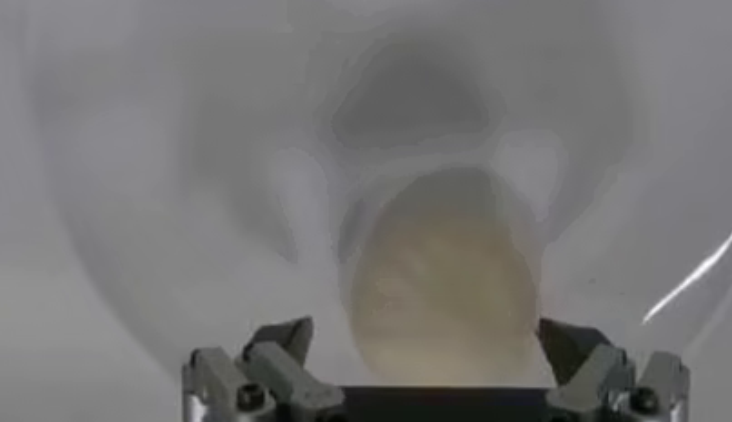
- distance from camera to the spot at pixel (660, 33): 248 mm.
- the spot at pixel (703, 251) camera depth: 269 mm.
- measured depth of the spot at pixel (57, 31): 250 mm.
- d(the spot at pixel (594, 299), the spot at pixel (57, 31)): 261 mm.
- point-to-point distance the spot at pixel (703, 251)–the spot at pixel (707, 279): 13 mm.
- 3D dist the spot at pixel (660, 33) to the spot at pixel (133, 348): 267 mm.
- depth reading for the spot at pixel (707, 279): 270 mm.
